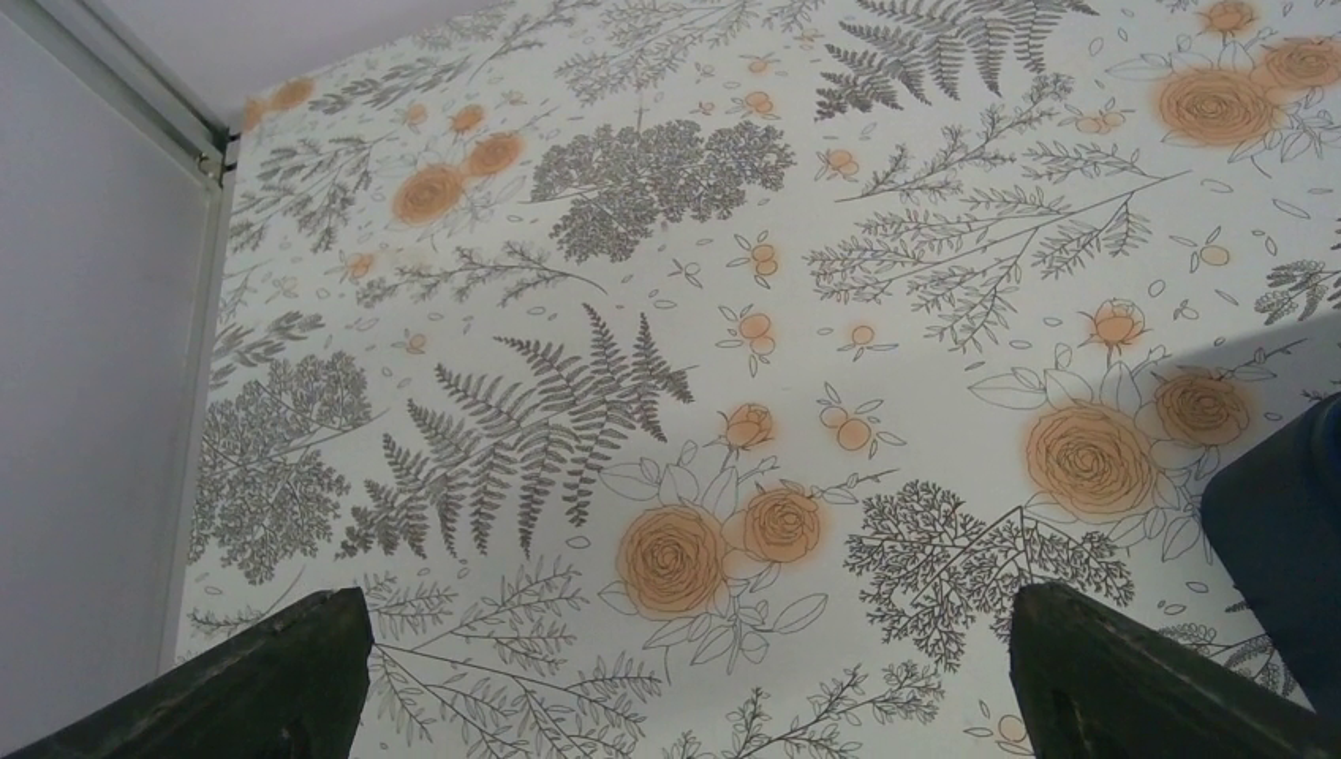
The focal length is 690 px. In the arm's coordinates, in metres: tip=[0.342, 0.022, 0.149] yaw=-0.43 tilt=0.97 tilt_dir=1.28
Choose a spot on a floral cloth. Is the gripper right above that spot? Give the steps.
Floral cloth: at (775, 315)
Where the gripper would land: (777, 703)
Error right in the picture: about 0.011 m
Error up in the picture: about 0.145 m
Picture right, in the arm's axes = (cos(yaw), sin(yaw)) = (cos(-0.43), sin(-0.43)) = (0.909, -0.417)
Picture up, in the arm's axes = (-sin(yaw), cos(yaw)) = (0.417, 0.909)
Move = error right * picture right + error up * picture up = 0.011 * (0.909, -0.417) + 0.145 * (0.417, 0.909) = (0.070, 0.127) m
Target = tip + move = (0.342, 0.022) + (0.070, 0.127) = (0.412, 0.149) m
Length of the move = sqrt(0.070^2 + 0.127^2) = 0.145 m
Lined up (within 0.02 m)? 0.145 >= 0.02, so no
